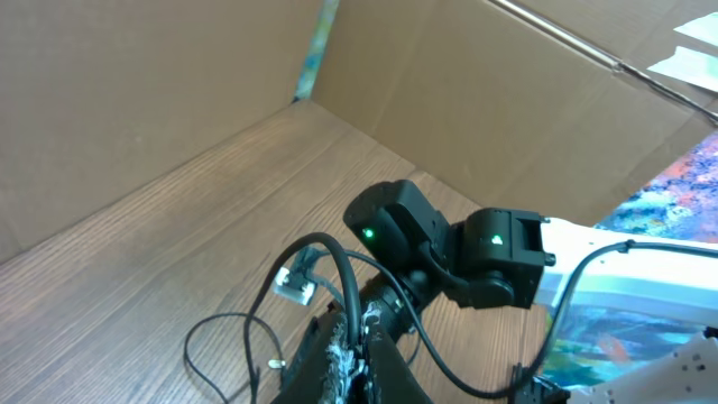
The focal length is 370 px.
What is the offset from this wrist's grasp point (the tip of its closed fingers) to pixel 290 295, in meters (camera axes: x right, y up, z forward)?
(-0.064, -0.053, 0.244)

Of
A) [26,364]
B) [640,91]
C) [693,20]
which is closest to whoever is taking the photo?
[26,364]

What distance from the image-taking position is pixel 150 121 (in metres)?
0.594

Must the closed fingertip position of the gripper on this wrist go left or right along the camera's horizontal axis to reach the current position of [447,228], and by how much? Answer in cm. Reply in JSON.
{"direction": "right", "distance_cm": 8.7}

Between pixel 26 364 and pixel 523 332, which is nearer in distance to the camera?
pixel 26 364

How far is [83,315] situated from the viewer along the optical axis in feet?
1.602

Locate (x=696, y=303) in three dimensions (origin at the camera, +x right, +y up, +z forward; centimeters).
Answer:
(25.9, -7.8, 27.8)

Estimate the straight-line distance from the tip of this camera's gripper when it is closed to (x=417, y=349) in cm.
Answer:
58.7

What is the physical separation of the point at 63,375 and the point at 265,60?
641mm

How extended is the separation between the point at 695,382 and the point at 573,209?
63.9 centimetres

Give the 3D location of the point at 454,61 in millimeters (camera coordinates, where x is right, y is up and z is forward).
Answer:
(219, 325, 835)

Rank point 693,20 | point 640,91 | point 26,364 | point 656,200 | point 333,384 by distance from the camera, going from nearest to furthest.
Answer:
point 333,384, point 26,364, point 693,20, point 640,91, point 656,200

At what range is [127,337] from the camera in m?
0.489

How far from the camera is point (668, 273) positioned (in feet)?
0.920

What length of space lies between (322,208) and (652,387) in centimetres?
59.0

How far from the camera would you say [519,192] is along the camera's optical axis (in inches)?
37.12

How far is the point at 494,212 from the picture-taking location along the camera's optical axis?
341mm

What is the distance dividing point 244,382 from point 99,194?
37.6cm

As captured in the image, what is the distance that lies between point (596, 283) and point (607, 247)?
0.031 meters

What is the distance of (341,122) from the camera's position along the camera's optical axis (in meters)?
1.046

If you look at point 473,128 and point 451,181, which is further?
point 451,181

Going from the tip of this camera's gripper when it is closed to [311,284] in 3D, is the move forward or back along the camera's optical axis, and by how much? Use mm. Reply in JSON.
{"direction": "forward", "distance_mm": 245}

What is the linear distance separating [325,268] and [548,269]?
444 millimetres

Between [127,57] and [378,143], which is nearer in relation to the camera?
[127,57]

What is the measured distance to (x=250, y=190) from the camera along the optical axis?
74.9 cm

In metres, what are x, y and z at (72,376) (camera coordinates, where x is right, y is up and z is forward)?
(-0.351, -0.212, 0.440)

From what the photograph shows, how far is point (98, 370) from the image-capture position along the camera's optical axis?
1.485 ft
